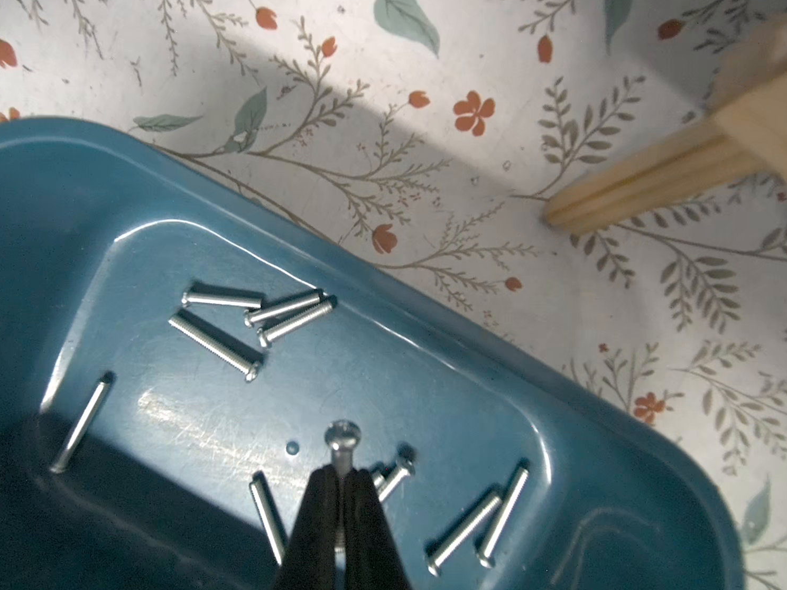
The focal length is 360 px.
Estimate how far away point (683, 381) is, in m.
0.160
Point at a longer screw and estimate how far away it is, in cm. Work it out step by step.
Position in the image: (256, 317)
Edges: (244, 320), (321, 298)
Span in the image = √((321 − 244)² + (320 − 298)²) = 80 px
Real span ≈ 3.3 cm
Distance from the camera = focal length × real span / span in the image = 360 × 3.3 / 80 = 14.8 cm
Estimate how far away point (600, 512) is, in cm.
14.1
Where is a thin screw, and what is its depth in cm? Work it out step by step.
Position in the image: (249, 367)
Edges: (169, 321), (257, 373)
Span in the image = √((257 − 169)² + (373 − 321)²) = 102 px
Real span ≈ 4.2 cm
Distance from the camera = focal length × real span / span in the image = 360 × 4.2 / 102 = 14.8 cm
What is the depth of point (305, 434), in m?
0.157
